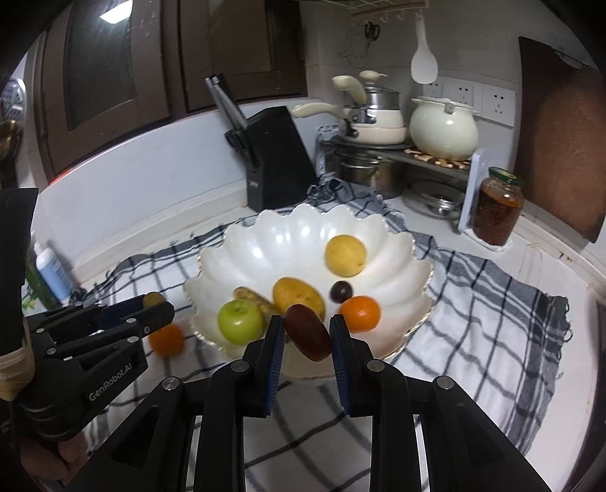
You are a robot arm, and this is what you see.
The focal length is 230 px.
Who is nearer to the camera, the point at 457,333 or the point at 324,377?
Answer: The point at 324,377
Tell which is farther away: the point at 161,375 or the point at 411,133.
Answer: The point at 411,133
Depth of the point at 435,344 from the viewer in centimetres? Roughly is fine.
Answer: 23 cm
